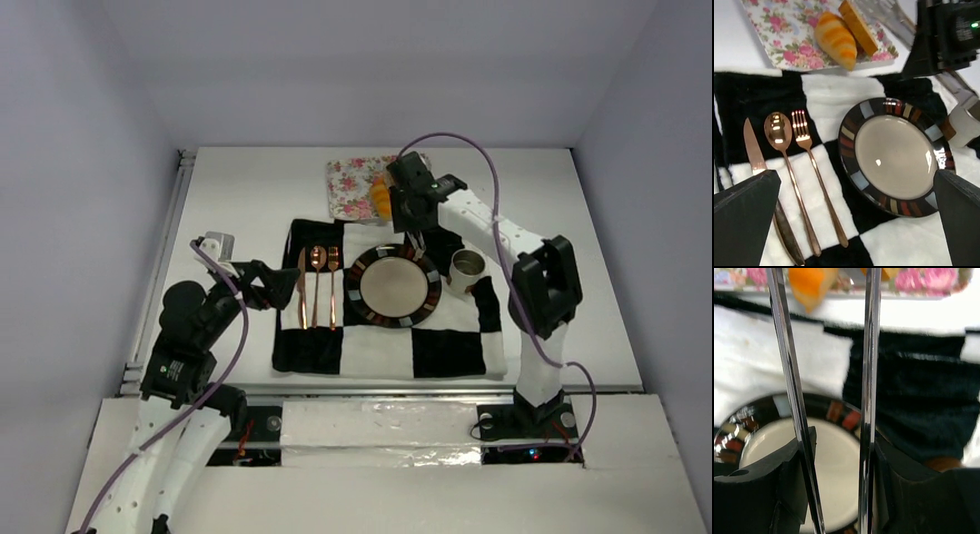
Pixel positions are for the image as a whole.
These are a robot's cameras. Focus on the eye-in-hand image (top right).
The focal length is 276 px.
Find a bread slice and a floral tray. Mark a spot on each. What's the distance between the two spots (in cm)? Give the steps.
Bread slice: pixel (857, 25), depth ≈ 52.3 cm
Floral tray: pixel (772, 22), depth ≈ 52.9 cm
Gap across the image ≈ 16.5 cm
Depth gap = 52.9 − 52.3 = 0.6 cm
Total distance = √(gap across the image² + depth gap²) = √(16.5² + 0.6²) = 16.5 cm
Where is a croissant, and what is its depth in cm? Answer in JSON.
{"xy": [836, 39], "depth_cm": 51.5}
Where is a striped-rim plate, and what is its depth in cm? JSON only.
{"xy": [850, 137], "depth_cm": 44.3}
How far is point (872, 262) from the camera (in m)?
0.37
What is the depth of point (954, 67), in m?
0.37
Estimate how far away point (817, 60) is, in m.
0.53
